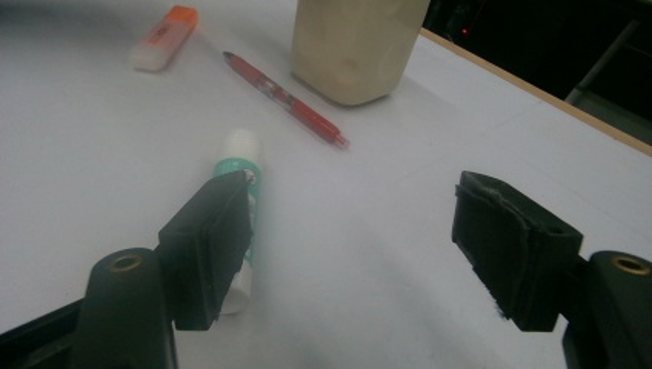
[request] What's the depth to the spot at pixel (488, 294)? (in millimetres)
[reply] around 171 mm
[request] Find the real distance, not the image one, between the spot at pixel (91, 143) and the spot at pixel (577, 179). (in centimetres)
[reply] around 35.2 cm
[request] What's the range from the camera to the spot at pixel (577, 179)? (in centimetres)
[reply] around 27.3 cm
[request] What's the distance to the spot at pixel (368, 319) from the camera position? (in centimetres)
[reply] around 14.8 cm
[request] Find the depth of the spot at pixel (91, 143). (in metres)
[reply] around 0.190 m
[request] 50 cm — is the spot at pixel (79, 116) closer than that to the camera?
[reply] yes
